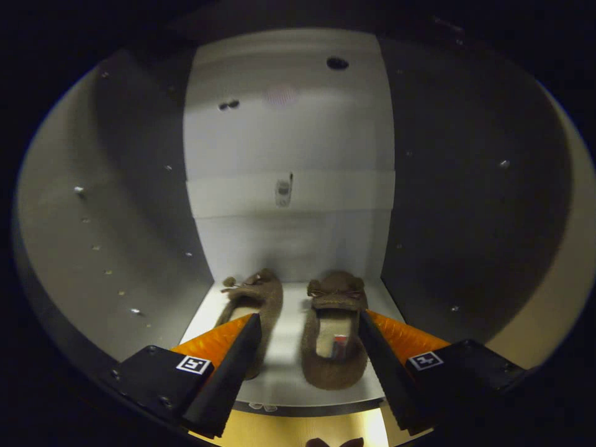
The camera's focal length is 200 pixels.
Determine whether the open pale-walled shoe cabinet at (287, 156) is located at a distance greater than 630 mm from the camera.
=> Nope.
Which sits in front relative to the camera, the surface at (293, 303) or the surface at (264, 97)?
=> Should be the surface at (264, 97).
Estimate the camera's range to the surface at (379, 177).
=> Around 285 mm.
